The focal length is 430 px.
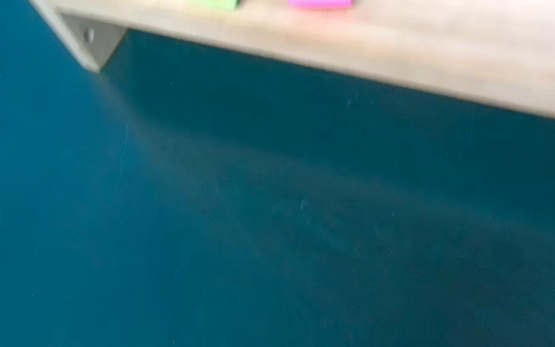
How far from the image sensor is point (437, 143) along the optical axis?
23.9cm

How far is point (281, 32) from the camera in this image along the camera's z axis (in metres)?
0.21

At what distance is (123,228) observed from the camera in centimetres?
24.9

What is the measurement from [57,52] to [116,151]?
0.10 meters

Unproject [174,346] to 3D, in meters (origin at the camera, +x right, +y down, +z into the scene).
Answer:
(-0.050, 0.080, 0.213)

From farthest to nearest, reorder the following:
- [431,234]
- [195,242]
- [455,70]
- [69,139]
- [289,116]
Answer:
[69,139] → [289,116] → [195,242] → [431,234] → [455,70]

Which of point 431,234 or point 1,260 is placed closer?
point 431,234

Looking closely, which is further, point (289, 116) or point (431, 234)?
point (289, 116)

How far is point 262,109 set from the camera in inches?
10.66

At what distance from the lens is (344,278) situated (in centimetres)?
21.3

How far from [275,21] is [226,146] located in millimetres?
79

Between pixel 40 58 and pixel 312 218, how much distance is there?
23.2cm

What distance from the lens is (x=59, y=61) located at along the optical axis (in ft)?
1.05

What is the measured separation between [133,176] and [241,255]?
0.278 feet

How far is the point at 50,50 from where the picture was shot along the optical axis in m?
0.33

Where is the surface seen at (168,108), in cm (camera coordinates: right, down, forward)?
(-6.8, -3.9, 28.4)

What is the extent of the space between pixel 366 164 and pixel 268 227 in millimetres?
65

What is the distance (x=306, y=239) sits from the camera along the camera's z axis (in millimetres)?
227

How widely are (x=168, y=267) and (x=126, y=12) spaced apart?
13.0 centimetres

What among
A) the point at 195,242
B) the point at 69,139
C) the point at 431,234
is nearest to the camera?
the point at 431,234

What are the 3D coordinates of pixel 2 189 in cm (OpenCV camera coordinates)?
(-16.5, 1.0, 27.6)

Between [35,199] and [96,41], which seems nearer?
[35,199]

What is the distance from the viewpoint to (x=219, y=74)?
0.951 feet
